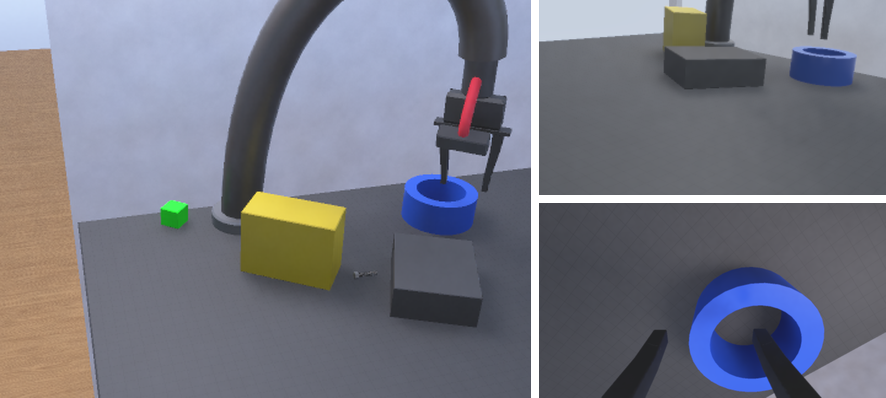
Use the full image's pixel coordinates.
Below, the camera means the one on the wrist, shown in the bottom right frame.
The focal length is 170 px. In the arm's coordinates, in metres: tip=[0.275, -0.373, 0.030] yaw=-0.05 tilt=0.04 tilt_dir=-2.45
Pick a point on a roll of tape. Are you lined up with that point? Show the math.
Roll of tape: pixel (743, 359)
Going straight down, the gripper lands at: (711, 312)
Offset right in the image ≈ 0.034 m
Offset up in the image ≈ -0.069 m
Image right, in the arm's axes = (cos(yaw), sin(yaw)) = (cos(-0.05), sin(-0.05)) = (0.999, -0.050)
Image up, in the arm's axes = (-sin(yaw), cos(yaw)) = (0.050, 0.999)
Move = offset right · image right + offset up · image up = 0.034 · (0.999, -0.050) + (-0.069) · (0.050, 0.999) = (0.031, -0.071) m
Goal = tip + move = (0.275, -0.373) + (0.031, -0.071) = (0.306, -0.444) m
Distance to move = √(0.031² + (-0.071)²) = 0.077 m
Lined up (within 0.02 m)? 0.077 ≥ 0.02, so no
